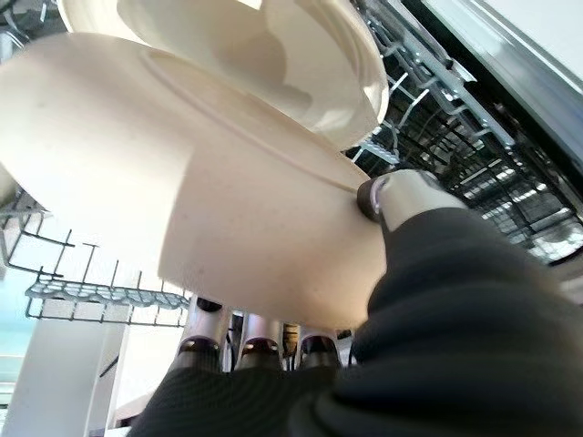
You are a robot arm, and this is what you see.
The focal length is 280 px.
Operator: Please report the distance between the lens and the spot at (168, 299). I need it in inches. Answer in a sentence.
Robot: From the lens, the spot at (168, 299) is about 17.0 in away.
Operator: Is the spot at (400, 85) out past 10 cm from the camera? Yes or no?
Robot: Yes
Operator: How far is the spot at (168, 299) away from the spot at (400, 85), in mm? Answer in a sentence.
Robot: The straight-line distance between the spot at (168, 299) and the spot at (400, 85) is 426 mm.
